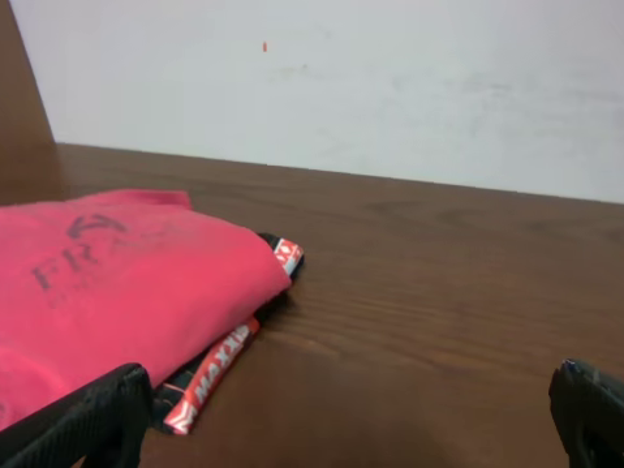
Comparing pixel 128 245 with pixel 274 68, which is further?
pixel 274 68

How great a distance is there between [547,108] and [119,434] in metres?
0.581

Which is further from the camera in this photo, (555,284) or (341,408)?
(555,284)

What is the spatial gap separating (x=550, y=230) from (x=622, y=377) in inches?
8.86

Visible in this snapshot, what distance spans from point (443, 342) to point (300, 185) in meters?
0.320

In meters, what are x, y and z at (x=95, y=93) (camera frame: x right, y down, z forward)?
(-0.316, -0.207, 0.653)

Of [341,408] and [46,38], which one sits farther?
[46,38]

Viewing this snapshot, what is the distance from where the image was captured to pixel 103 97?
65.3cm

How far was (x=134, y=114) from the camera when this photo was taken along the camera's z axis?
0.654 metres

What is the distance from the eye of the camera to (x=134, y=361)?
0.260 m

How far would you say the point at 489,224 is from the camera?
0.499m

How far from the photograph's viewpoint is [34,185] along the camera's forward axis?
1.905 ft

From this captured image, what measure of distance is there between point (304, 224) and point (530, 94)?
33.1cm

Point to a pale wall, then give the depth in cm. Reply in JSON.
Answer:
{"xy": [456, 89], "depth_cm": 52.8}

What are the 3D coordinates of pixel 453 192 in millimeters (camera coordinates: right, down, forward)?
(198, -58, 573)

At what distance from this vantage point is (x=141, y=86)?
631 mm

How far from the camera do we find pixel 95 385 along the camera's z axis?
8.3 cm

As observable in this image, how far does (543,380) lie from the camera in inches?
11.84
